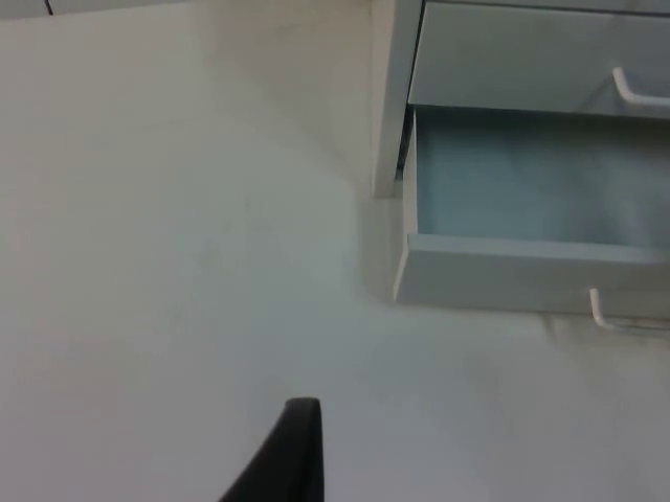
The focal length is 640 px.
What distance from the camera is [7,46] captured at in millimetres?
588

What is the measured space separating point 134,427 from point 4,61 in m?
0.375

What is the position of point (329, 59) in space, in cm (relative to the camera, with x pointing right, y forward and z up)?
(-0.9, 59.5, 18.8)

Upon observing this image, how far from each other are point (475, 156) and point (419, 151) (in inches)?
1.72

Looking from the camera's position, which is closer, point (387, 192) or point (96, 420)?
point (96, 420)

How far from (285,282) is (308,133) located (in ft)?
0.490

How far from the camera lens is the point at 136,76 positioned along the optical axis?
571mm

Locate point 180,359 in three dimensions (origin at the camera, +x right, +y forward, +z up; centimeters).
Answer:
(-10.4, 42.2, -6.4)

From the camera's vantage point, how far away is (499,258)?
15.02 inches

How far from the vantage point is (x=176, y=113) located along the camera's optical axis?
0.548m

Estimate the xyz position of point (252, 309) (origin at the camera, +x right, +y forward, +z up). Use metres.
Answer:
(-0.060, 0.444, -0.032)

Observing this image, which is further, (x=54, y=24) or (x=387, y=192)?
(x=54, y=24)

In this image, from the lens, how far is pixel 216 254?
46.9 cm

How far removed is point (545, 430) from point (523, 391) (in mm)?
27

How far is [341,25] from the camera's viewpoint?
0.622m

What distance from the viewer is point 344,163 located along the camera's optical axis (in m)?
0.523

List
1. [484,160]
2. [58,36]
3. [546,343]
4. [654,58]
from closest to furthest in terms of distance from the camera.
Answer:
[654,58], [546,343], [484,160], [58,36]

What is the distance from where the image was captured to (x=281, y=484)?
87 mm

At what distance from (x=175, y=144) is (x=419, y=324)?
250 mm

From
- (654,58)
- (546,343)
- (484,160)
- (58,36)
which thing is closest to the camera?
(654,58)

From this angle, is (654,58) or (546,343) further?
(546,343)

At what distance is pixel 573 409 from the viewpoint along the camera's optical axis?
1.350ft

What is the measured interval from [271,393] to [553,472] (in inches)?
7.01
